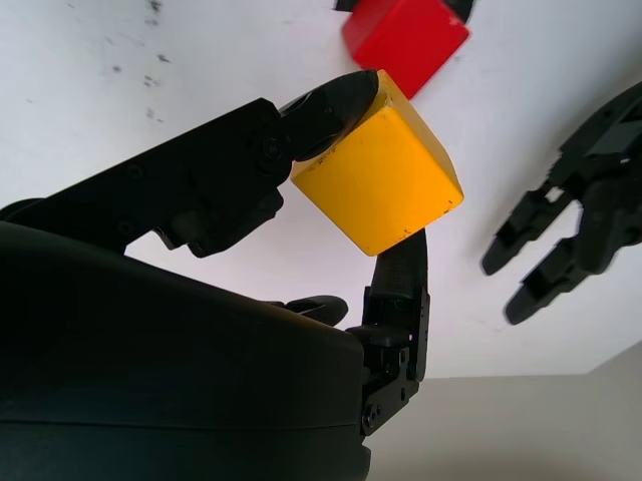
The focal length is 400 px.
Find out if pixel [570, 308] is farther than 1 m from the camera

Nope.

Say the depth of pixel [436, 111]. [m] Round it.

About 0.31 m.

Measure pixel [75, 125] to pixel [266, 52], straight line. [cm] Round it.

About 15 cm.

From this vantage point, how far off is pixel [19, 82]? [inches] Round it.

About 10 in.

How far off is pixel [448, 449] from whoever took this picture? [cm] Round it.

About 86 cm.

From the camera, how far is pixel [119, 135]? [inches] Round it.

About 11 in.

